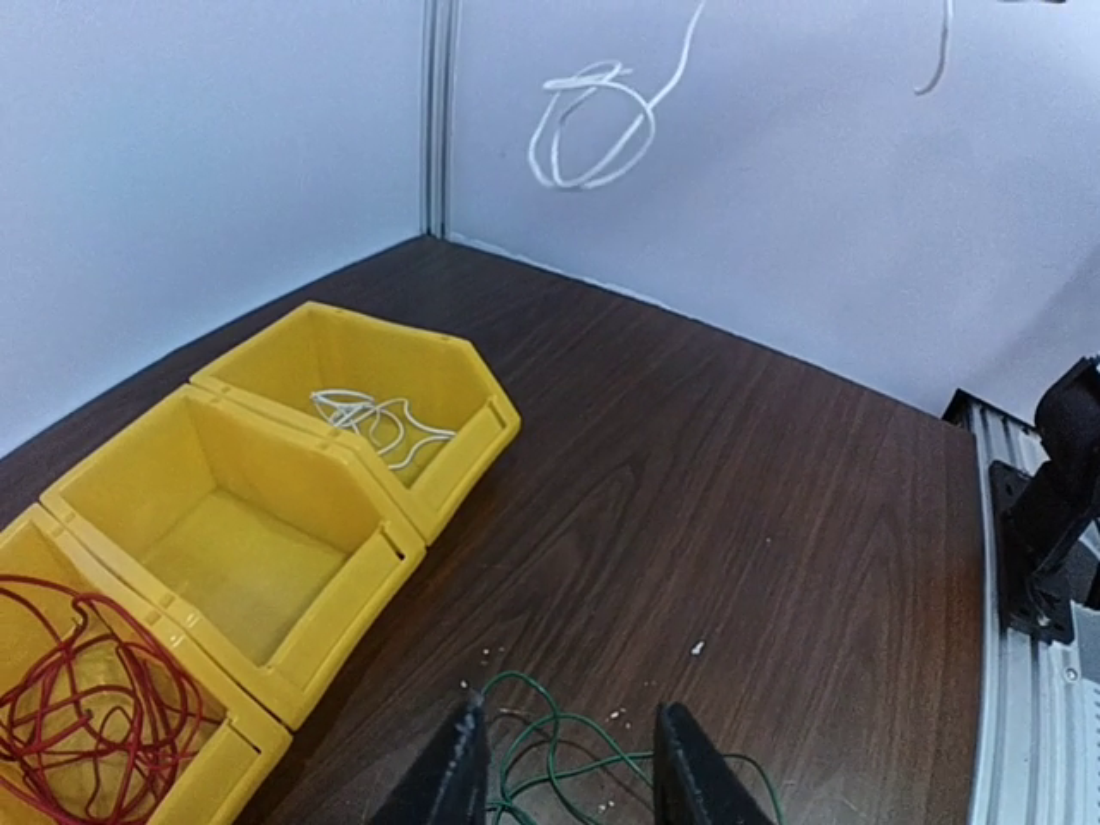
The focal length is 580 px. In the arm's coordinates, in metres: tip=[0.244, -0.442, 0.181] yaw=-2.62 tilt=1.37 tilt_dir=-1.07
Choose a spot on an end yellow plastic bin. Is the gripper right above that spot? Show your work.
End yellow plastic bin: pixel (322, 348)
Spot straight below the gripper: below the image
Offset right in the image ≈ -0.175 m
Offset up in the image ≈ 0.317 m
Image right, in the arm's axes = (cos(yaw), sin(yaw)) = (cos(-2.62), sin(-2.62)) = (-0.867, -0.498)
Image up, in the arm's axes = (-sin(yaw), cos(yaw)) = (0.498, -0.867)
Move = offset right * image right + offset up * image up = -0.175 * (-0.867, -0.498) + 0.317 * (0.498, -0.867) = (0.310, -0.188) m
New position = tip + move = (0.244, -0.442) + (0.310, -0.188) = (0.554, -0.630) m
Distance to move = sqrt(0.310^2 + (-0.188)^2) = 0.363 m
Lined up (within 0.02 m)? 0.363 >= 0.02, so no
